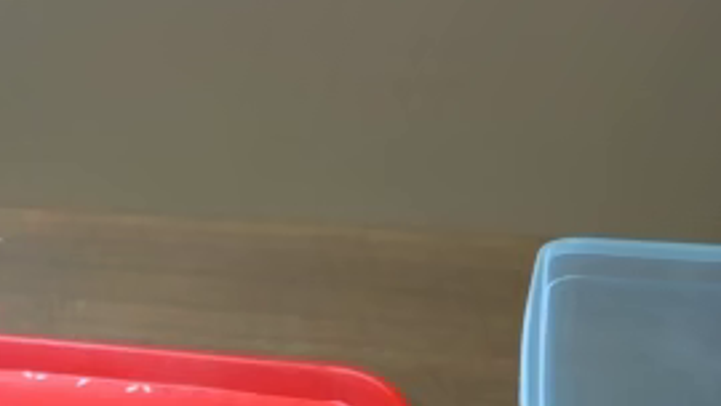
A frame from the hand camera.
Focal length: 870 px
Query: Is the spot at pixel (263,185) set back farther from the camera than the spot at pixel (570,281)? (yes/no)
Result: Yes.
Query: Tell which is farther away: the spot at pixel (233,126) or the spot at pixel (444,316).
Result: The spot at pixel (233,126).
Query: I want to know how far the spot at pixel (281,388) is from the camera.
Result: ~444 millimetres.
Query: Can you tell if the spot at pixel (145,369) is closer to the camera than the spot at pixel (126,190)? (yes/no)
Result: Yes.
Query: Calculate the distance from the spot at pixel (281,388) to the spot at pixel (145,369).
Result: ~75 millimetres.
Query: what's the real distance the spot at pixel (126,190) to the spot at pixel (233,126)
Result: ~106 millimetres.
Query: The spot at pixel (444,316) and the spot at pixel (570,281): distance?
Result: ~168 millimetres.
